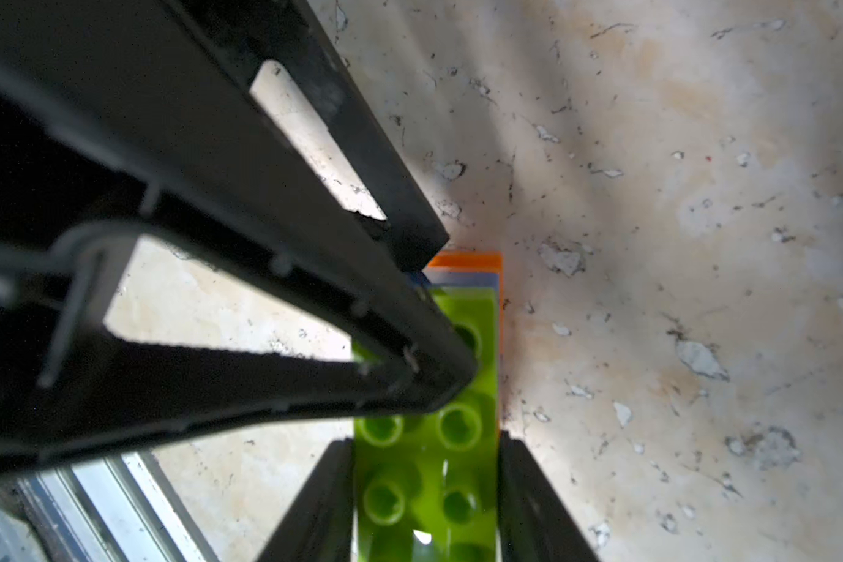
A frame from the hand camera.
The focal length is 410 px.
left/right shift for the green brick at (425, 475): right 0.3 cm
